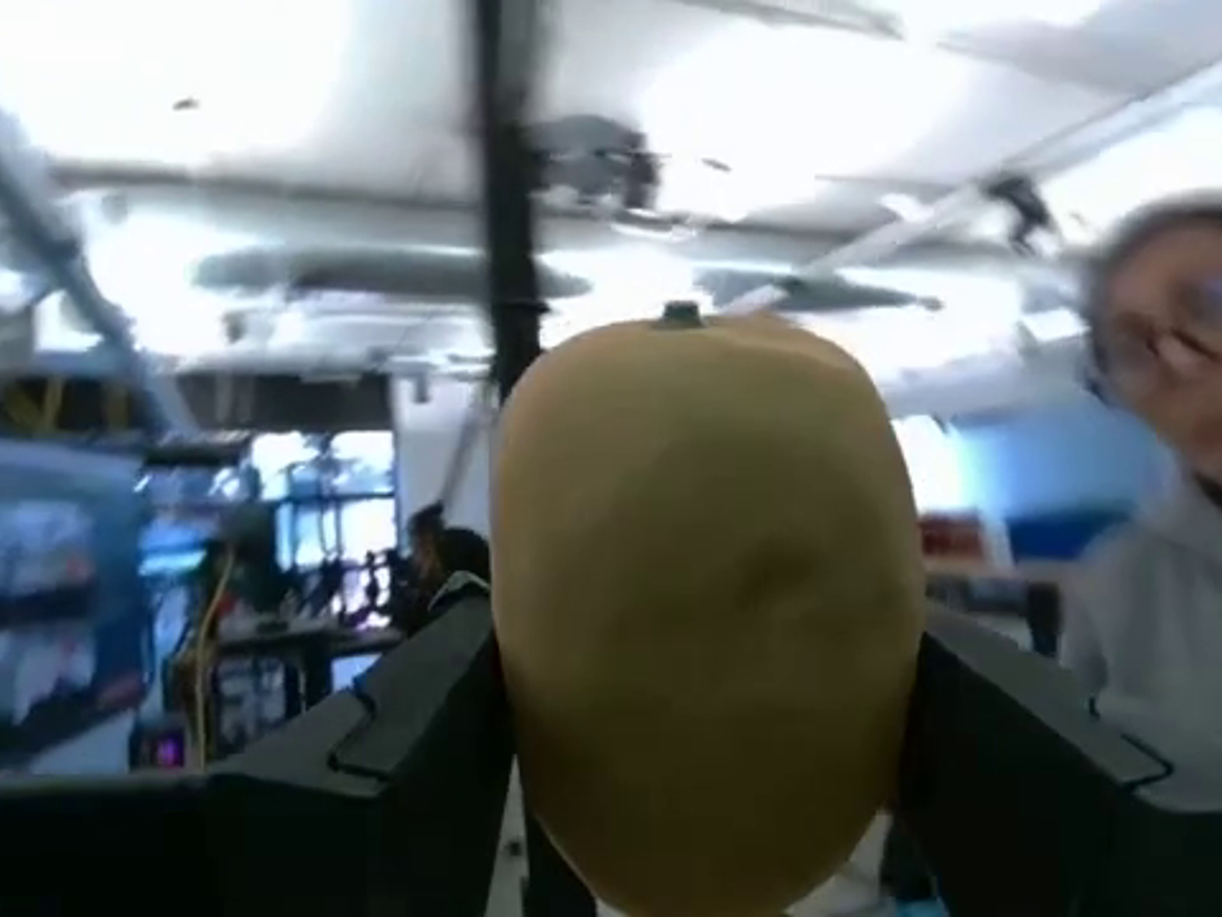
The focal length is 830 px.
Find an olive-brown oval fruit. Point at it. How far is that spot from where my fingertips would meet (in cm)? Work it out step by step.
Where the fingertips would meet: pixel (693, 610), depth ≈ 11.0 cm
Olive-brown oval fruit: pixel (709, 548), depth ≈ 8.2 cm
Ahead = object depth - fingertip depth = 8.2 - 11.0 = -2.8 cm
Right of the fingertips ≈ -0.1 cm
Down from the fingertips ≈ -1.1 cm
Total distance = sqrt(ahead^2 + right^2 + down^2) = sqrt((-2.8)^2 + (-0.1)^2 + (-1.1)^2) = 3.0 cm
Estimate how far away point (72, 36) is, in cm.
269.6
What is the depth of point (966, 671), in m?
0.081
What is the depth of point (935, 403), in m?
4.786
